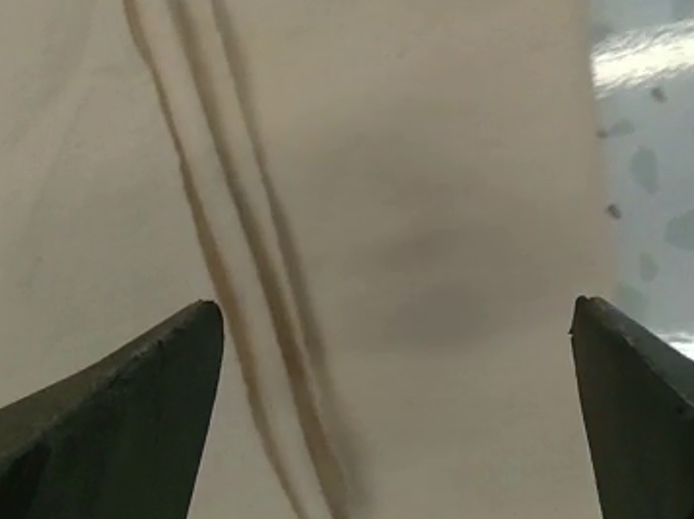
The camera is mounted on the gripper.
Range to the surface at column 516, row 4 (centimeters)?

20.6 centimetres

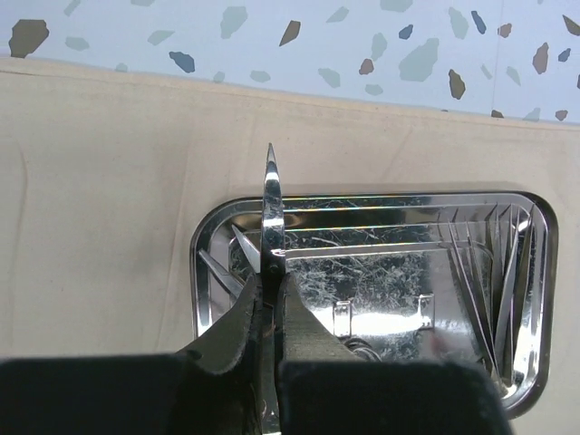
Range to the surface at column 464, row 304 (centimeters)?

24.2 centimetres

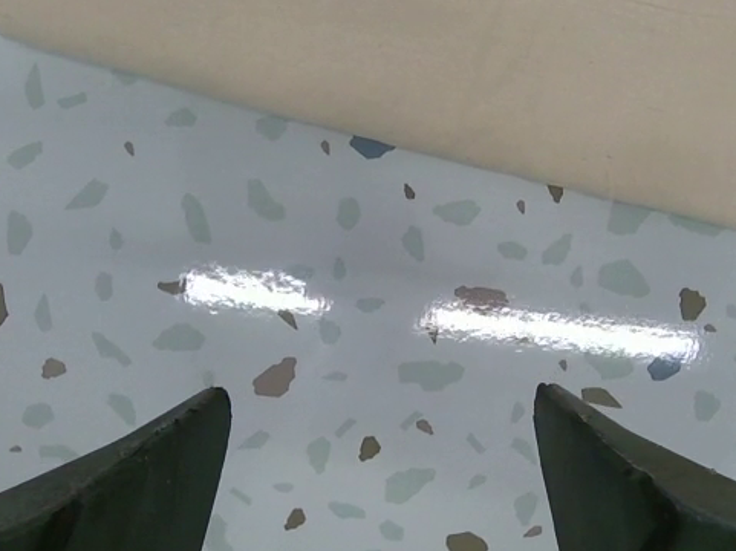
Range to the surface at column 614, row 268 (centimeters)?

22.3 centimetres

